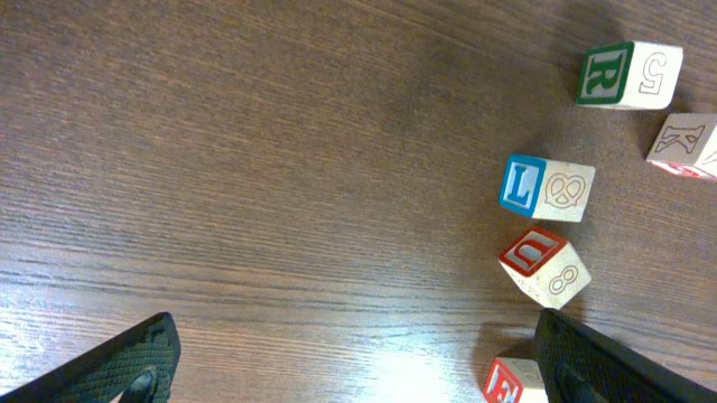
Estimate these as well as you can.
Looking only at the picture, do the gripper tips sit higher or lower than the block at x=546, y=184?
Lower
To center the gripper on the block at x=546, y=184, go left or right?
Right
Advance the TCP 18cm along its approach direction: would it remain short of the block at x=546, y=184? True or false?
False
